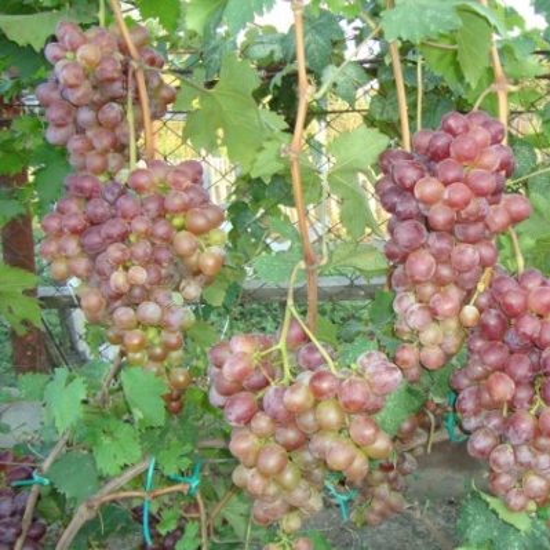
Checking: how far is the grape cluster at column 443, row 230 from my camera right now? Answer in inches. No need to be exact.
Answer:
Estimated at 38 in.
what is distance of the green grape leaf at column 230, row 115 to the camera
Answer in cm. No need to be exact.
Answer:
Roughly 122 cm.
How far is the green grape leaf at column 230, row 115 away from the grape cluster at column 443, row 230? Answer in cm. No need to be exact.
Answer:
Approximately 35 cm.
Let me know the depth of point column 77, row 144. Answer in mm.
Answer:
It's 1156 mm away.
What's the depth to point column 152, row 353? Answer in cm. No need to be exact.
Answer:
About 116 cm.
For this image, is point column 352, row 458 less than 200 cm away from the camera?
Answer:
Yes
